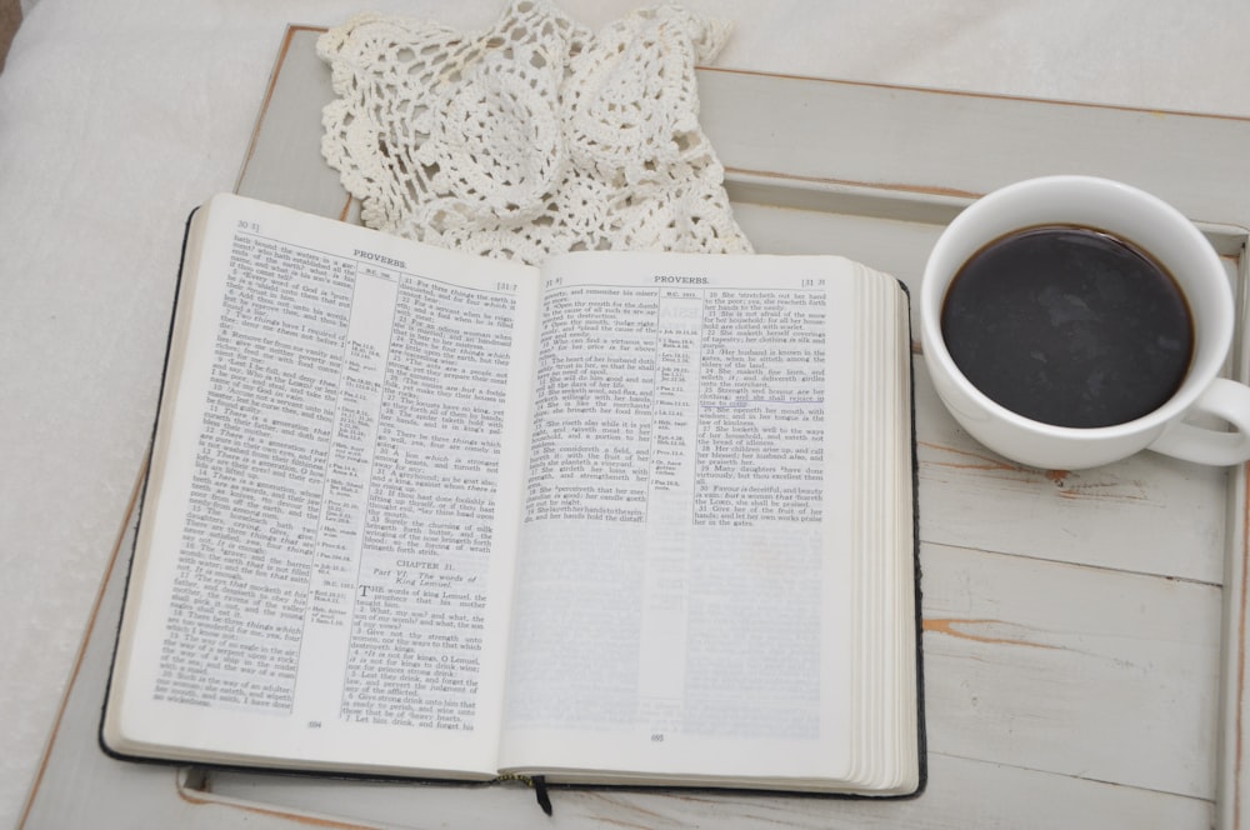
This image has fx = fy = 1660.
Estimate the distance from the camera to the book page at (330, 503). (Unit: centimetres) 51.1 cm.
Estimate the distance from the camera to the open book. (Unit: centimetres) 51.4 cm.
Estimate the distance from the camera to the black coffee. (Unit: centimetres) 49.5 cm.
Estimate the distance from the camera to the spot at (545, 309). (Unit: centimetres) 53.4 cm.
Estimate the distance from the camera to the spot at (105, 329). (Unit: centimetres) 62.1 cm.
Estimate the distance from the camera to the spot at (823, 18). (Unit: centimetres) 65.7 cm.
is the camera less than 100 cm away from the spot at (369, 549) Yes.
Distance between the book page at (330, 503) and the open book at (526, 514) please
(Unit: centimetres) 6.0 cm.
